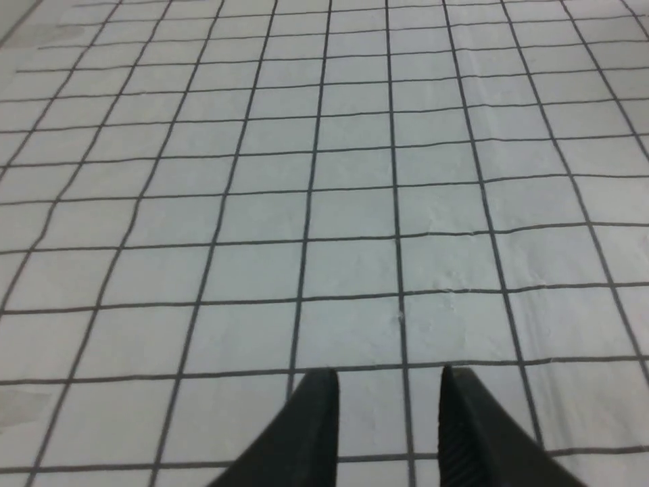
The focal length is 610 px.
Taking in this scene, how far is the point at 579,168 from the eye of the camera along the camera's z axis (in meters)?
0.327

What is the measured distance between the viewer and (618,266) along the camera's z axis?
0.270 m

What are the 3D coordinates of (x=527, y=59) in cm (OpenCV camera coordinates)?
(14.2, -12.9, 42.3)

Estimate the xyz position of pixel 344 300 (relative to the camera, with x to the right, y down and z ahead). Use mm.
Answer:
(9, 25, 271)

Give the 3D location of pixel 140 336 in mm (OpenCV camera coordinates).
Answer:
(-79, 40, 268)

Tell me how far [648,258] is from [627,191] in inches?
1.98

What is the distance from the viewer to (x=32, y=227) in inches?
12.94

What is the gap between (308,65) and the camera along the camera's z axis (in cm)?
43.7

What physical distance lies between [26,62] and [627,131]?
41.9 centimetres

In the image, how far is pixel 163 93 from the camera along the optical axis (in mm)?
421

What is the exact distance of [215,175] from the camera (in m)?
0.348

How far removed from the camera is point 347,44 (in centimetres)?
45.7

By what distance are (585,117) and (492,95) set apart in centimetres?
6.0

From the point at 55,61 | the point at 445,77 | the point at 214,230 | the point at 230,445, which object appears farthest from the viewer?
the point at 55,61

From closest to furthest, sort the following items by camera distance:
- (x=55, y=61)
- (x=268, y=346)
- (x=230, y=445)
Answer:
(x=230, y=445)
(x=268, y=346)
(x=55, y=61)

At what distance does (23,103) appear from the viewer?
0.425m

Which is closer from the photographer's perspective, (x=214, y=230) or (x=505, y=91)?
(x=214, y=230)

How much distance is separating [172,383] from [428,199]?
156 millimetres

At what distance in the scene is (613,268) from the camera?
27.0 centimetres

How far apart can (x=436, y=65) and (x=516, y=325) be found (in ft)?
0.773

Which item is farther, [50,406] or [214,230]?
[214,230]

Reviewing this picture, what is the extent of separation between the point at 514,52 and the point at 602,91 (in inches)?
2.95

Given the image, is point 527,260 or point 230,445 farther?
point 527,260
